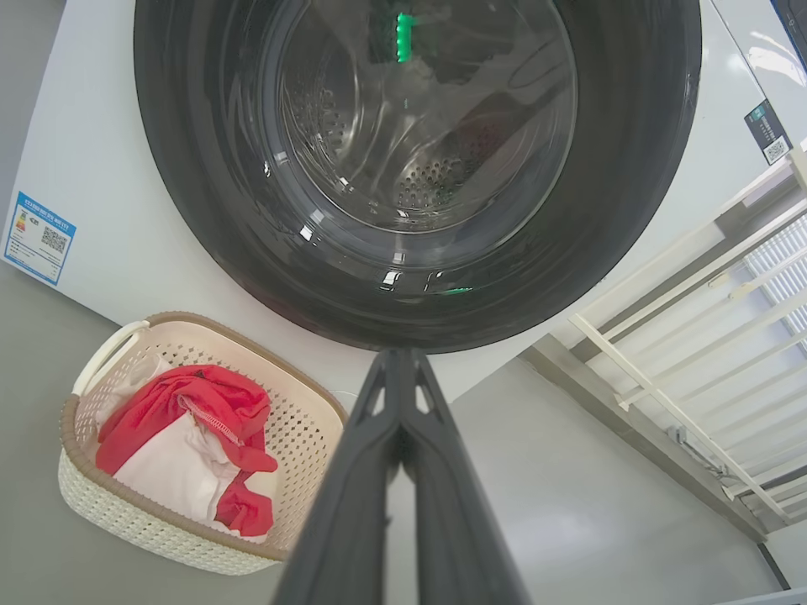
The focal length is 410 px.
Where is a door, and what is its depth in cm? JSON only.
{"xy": [197, 168], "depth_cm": 38.2}
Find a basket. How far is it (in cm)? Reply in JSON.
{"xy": [147, 525], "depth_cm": 33.5}
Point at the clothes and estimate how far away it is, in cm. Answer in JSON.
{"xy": [197, 412], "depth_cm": 40.3}
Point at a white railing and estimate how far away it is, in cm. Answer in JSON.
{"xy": [786, 335], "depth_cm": 157.2}
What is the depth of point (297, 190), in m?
0.438
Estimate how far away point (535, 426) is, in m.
1.284
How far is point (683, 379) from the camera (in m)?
1.759
